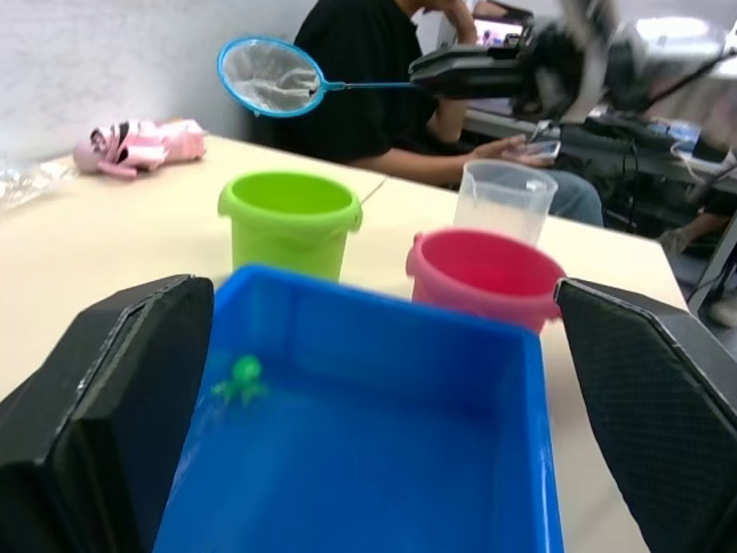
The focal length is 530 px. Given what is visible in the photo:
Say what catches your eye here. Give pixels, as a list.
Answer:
- clear cup [504,201]

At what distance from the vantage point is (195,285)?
0.295 ft

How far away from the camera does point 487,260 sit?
397 millimetres

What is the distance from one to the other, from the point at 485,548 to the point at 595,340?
0.20 m

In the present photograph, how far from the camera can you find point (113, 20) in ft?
2.35

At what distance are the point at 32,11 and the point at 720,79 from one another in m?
0.72

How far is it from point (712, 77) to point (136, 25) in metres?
0.74

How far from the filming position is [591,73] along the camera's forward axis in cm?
34.2

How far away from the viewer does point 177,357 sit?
0.08 m

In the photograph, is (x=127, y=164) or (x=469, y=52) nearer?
(x=469, y=52)

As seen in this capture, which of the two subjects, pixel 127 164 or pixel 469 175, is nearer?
pixel 469 175

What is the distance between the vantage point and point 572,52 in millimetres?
336

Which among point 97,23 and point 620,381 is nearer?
point 620,381

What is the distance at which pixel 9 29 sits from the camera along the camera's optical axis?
0.59 meters

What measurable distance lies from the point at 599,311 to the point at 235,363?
27.1 centimetres

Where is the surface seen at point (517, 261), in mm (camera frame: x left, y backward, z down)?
(-109, -386, -11)

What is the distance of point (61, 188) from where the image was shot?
61.3 cm

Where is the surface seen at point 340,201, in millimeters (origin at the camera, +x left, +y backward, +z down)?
(25, -439, -63)
